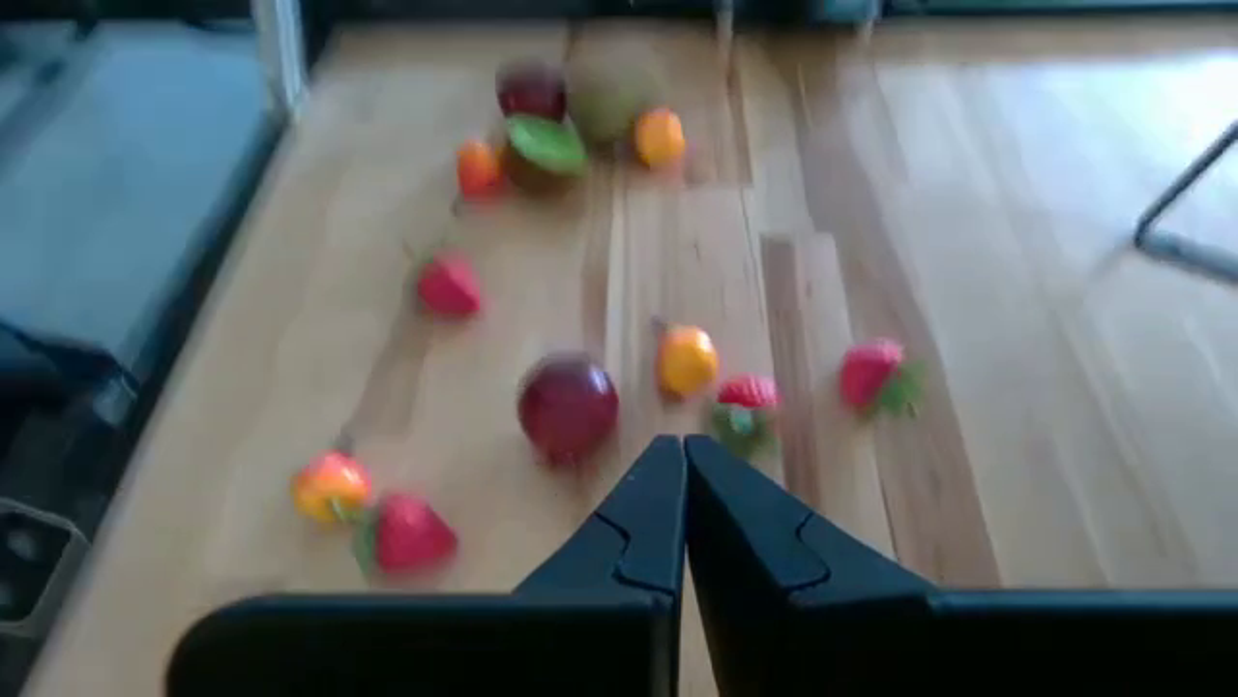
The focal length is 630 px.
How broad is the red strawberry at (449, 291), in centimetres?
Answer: 3.2 centimetres
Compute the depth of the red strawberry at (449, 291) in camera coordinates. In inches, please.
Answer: 13.1 inches
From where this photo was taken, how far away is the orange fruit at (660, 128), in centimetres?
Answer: 38.7 centimetres
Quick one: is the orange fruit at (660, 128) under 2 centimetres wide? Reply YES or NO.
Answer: NO
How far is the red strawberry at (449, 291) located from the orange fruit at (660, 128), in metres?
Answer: 0.165 metres
